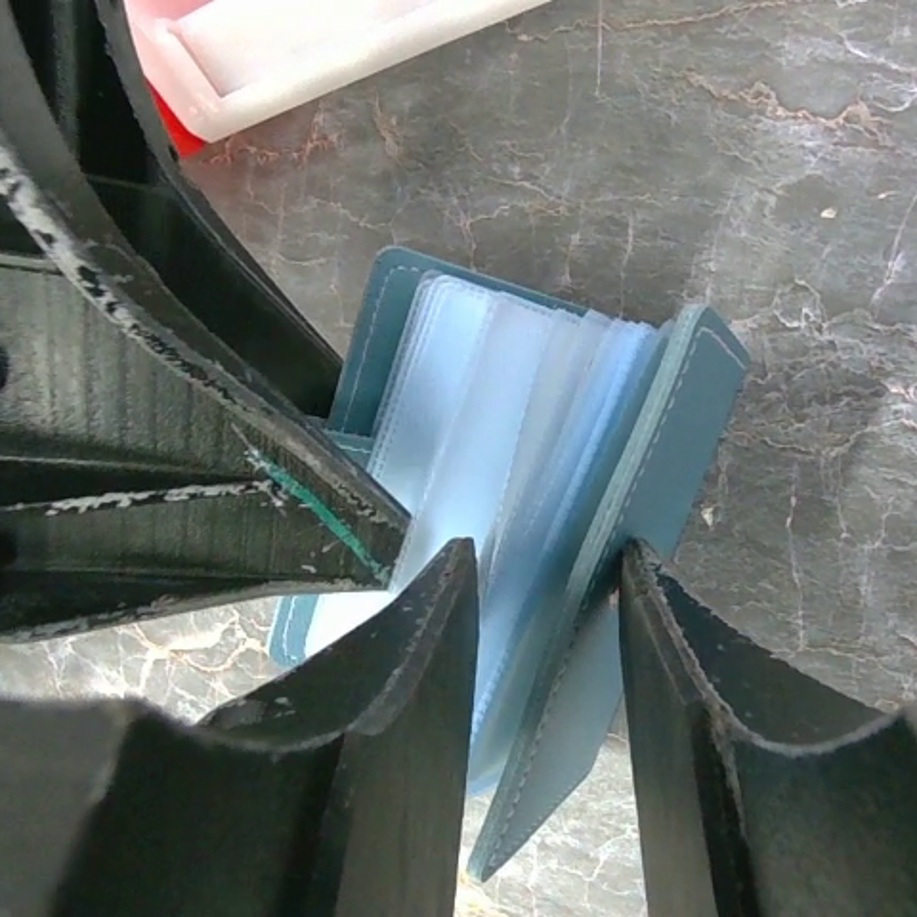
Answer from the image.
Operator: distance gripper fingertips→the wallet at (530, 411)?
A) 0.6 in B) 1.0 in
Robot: B) 1.0 in
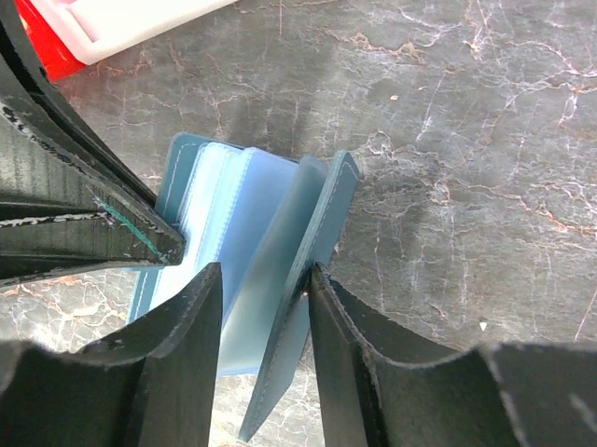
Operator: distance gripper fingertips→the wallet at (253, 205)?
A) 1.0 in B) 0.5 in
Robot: A) 1.0 in
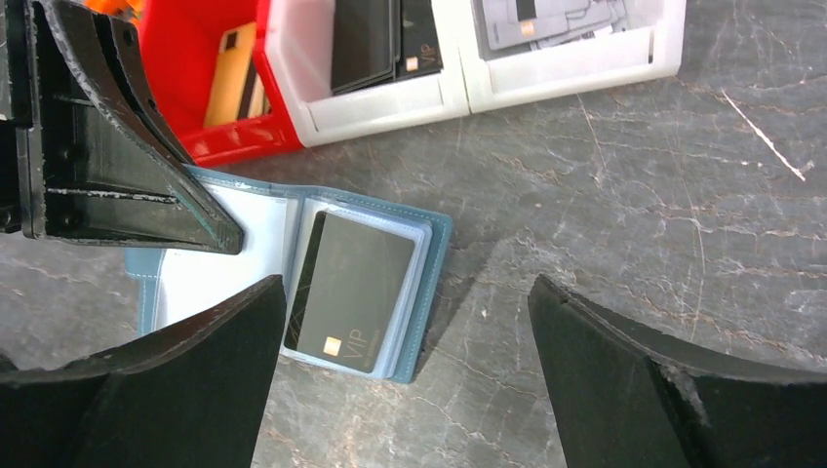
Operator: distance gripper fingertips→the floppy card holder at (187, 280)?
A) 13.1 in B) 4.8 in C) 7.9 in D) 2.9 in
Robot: B) 4.8 in
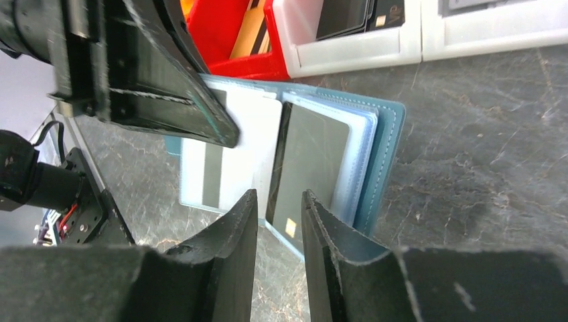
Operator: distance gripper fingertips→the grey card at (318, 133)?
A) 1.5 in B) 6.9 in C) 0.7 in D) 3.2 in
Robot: A) 1.5 in
